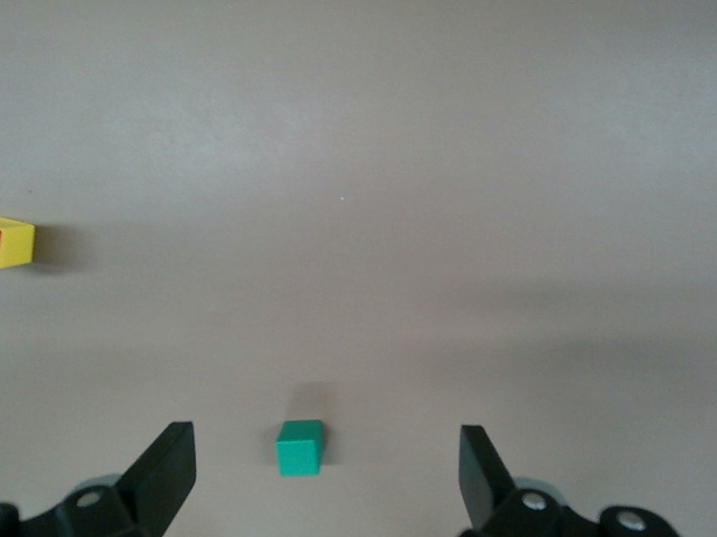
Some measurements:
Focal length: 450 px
Please determine how far apart the spot at (638, 172) and the spot at (294, 200) are.
[a] 39.9 centimetres
[b] 70.3 centimetres
Answer: [a] 39.9 centimetres
What is the depth value of the spot at (164, 29)?
[a] 84.6 centimetres
[b] 51.3 centimetres
Answer: [b] 51.3 centimetres
i need the depth for the spot at (638, 172)
[a] 51.2 centimetres
[b] 26.0 centimetres
[c] 198.8 centimetres
[d] 100.9 centimetres
Answer: [a] 51.2 centimetres
